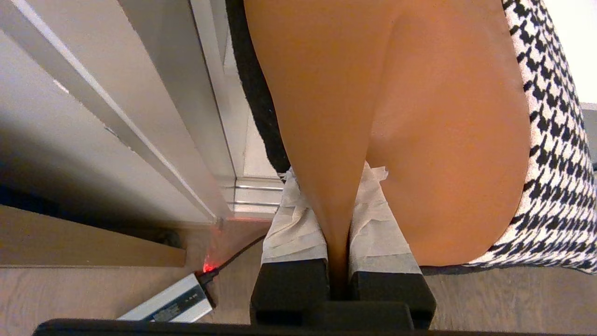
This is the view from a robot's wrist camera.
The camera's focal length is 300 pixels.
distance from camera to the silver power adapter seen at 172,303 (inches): 27.6
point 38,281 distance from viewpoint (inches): 28.1
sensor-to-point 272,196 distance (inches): 32.0
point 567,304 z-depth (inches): 35.0
